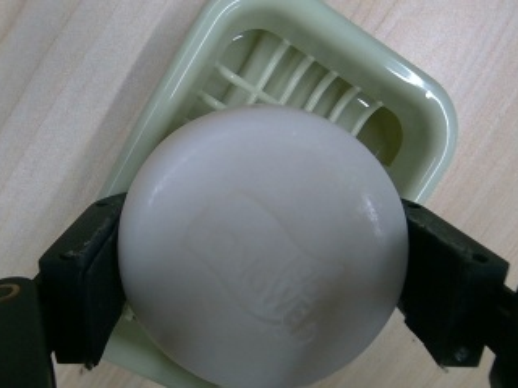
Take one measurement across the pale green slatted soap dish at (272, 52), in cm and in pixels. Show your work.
Real span: about 8.5 cm
Opposite edges: (153, 96), (451, 102)
Span in the image = sqrt((451 - 153)^2 + (102 - 96)^2) = 298 px
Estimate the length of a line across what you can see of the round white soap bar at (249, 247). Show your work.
Real span: about 6.2 cm
Opposite edges: (118, 247), (407, 247)
Span in the image = 407 - 118 = 289 px
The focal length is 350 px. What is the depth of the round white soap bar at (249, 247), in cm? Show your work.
Distance from the camera = focal length * real span / span in the image = 350 * 6.2 / 289 = 7.5 cm
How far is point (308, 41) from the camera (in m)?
0.101
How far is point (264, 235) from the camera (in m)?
0.072
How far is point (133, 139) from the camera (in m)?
0.098
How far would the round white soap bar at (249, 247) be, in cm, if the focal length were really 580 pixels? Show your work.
Distance from the camera = focal length * real span / span in the image = 580 * 6.2 / 289 = 12.4 cm
